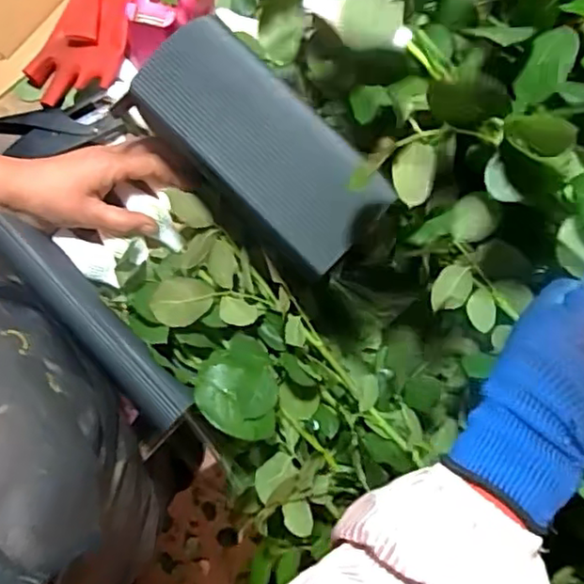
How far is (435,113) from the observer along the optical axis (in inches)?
15.70

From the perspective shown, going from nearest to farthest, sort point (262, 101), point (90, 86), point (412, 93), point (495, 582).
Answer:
point (495, 582) → point (412, 93) → point (262, 101) → point (90, 86)

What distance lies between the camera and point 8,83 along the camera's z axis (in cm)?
66.5

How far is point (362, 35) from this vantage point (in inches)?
16.74

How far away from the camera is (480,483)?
1.215 ft

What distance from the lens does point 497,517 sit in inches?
14.09

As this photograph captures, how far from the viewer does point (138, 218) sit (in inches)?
21.82

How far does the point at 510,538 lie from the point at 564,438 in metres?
0.060

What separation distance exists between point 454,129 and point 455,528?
237 millimetres

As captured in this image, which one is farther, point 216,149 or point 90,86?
point 90,86

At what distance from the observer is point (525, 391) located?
369mm

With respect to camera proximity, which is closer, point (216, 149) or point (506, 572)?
point (506, 572)

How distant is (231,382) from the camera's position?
50.7 centimetres

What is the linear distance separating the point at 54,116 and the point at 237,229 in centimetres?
25.0

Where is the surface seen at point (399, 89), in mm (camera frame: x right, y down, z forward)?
(74, -143, 430)

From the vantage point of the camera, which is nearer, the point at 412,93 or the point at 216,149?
the point at 412,93

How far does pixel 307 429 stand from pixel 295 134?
25.9 cm

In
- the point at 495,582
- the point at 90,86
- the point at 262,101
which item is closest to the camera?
the point at 495,582

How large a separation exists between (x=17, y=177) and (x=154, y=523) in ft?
1.107

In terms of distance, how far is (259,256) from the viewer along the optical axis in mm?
578

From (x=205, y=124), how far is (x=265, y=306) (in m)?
0.175

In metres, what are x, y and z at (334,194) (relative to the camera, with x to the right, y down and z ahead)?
(0.031, -0.077, 0.476)

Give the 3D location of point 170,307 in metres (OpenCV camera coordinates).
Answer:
(-0.103, 0.010, 0.525)
